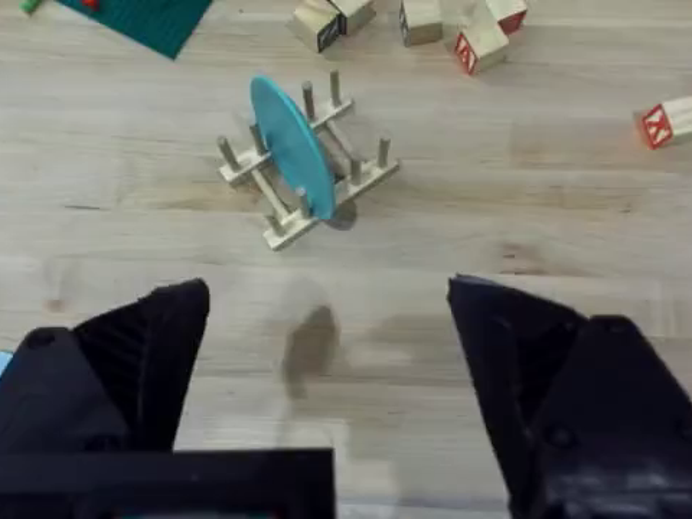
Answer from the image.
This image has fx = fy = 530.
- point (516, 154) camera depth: 456 mm.
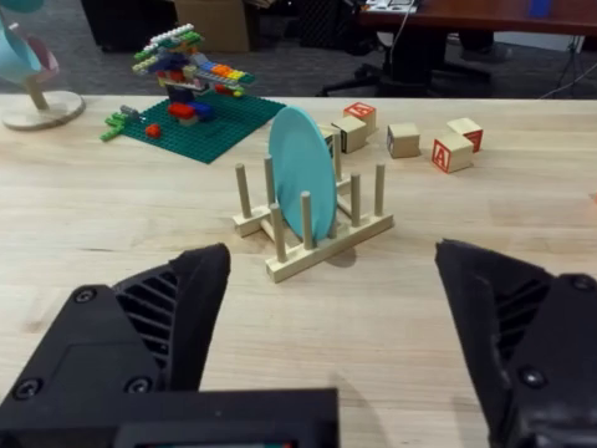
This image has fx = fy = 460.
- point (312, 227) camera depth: 378 mm.
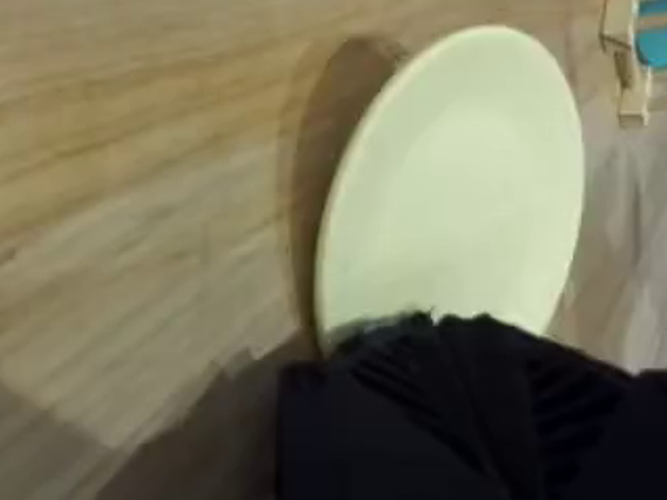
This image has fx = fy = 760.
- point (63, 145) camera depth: 120 mm.
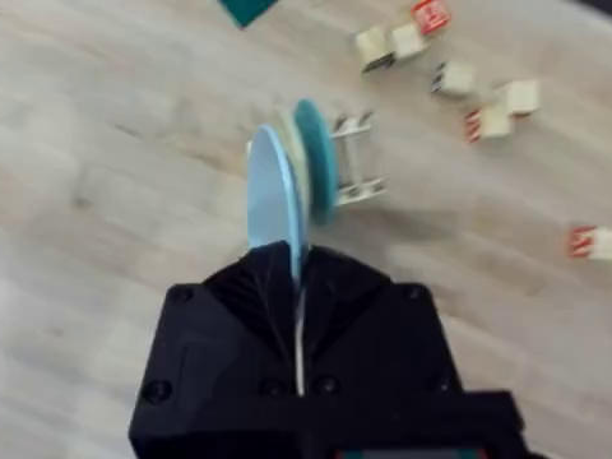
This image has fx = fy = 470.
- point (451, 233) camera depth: 499 mm.
